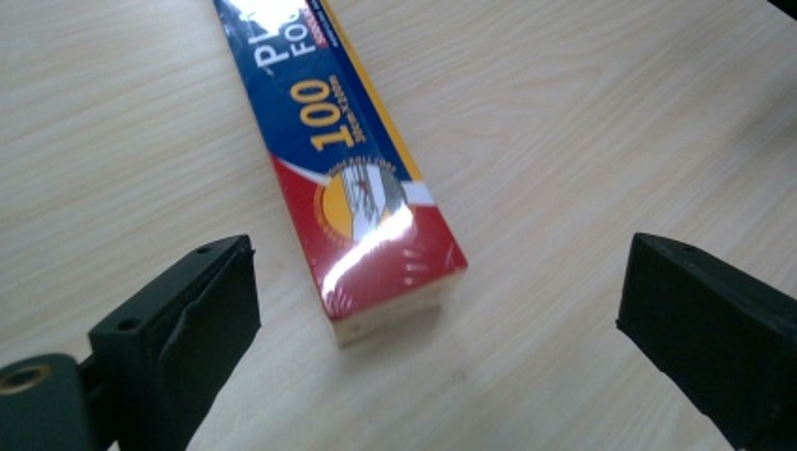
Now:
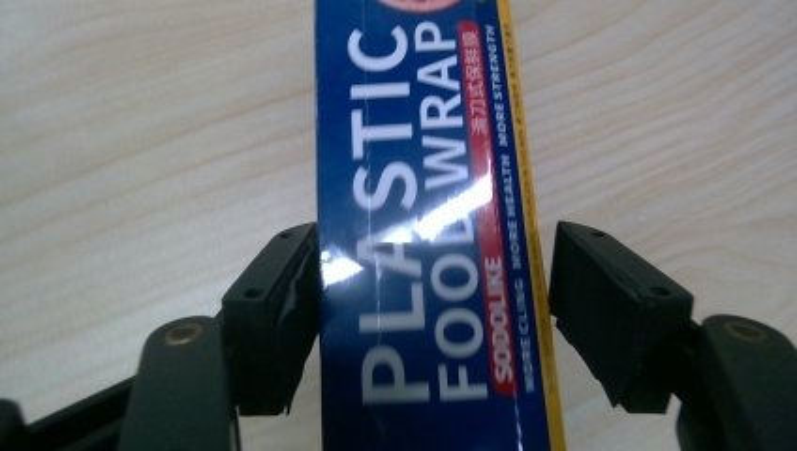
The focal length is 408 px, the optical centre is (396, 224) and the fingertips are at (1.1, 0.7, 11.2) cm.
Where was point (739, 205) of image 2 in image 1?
[504, 78]
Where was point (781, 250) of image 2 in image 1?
[534, 97]
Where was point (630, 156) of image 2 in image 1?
[431, 60]
